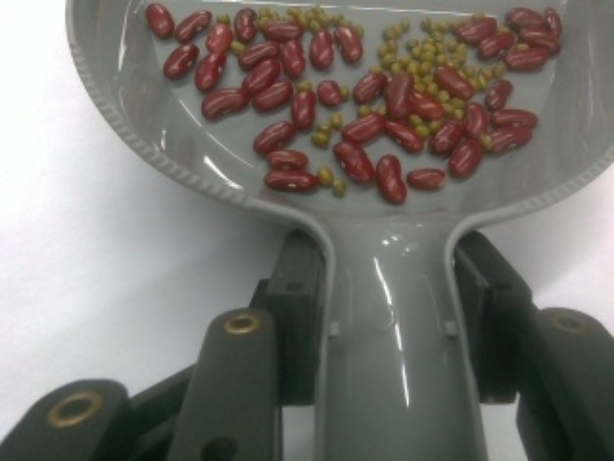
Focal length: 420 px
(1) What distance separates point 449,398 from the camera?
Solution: Roughly 2.8in from the viewpoint.
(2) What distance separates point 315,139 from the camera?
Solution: Roughly 5.2in from the viewpoint.
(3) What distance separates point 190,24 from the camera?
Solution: Roughly 5.9in from the viewpoint.
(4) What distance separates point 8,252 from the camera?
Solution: Roughly 5.6in from the viewpoint.
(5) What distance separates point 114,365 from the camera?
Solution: Roughly 4.9in from the viewpoint.
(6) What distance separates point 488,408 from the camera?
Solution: Roughly 3.9in from the viewpoint.
